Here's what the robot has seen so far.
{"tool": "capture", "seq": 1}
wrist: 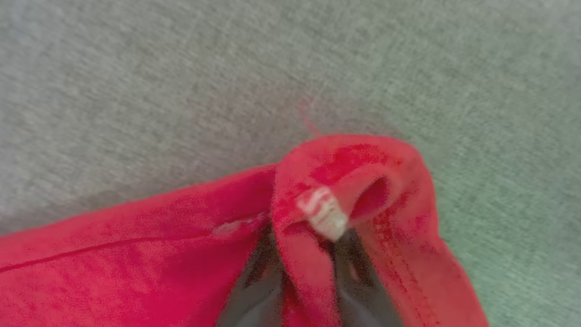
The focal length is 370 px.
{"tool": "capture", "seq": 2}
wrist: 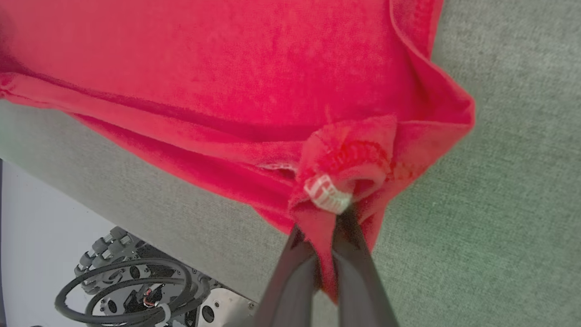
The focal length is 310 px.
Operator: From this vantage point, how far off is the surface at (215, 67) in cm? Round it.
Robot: about 14 cm
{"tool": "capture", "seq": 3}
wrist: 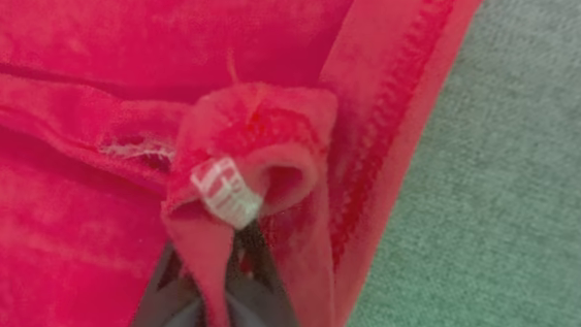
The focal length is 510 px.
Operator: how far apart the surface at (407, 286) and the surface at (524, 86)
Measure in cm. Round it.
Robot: about 5 cm
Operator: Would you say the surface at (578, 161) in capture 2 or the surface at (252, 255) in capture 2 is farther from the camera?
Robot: the surface at (252, 255) in capture 2
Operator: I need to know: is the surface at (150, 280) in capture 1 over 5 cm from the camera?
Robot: yes
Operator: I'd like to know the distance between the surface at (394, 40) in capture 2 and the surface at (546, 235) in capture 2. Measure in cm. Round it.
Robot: about 9 cm
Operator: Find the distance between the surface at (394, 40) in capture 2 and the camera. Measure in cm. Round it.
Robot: about 11 cm
